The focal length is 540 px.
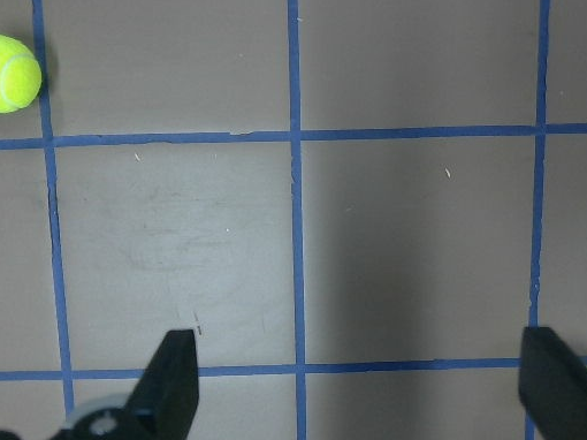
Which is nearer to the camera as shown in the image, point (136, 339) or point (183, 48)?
point (183, 48)

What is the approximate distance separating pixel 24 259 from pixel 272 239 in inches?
9.71

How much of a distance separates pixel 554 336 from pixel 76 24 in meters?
0.510

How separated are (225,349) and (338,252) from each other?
153 mm

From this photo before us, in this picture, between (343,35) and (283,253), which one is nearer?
(343,35)

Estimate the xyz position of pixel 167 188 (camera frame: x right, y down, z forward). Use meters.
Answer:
(-0.123, -0.031, 0.533)

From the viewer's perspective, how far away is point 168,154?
1.731ft

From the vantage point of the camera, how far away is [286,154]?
524mm

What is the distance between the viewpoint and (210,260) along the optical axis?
1.782 feet

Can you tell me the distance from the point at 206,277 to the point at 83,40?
0.254 m

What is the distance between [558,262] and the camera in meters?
0.533

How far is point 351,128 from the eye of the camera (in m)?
0.518

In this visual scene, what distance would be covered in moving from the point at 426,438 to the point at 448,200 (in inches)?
9.93

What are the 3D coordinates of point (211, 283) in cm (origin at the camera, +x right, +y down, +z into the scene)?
(-8.2, 6.4, 54.7)

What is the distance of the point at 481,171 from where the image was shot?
20.51 inches

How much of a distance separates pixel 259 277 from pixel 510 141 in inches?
11.09

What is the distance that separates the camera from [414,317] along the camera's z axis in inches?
21.50

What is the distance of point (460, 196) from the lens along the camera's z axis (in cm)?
52.5

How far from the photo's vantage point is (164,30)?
0.509 metres

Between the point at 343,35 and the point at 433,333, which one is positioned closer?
the point at 343,35

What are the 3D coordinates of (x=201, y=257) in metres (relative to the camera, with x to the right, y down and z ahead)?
(-0.091, 0.037, 0.543)
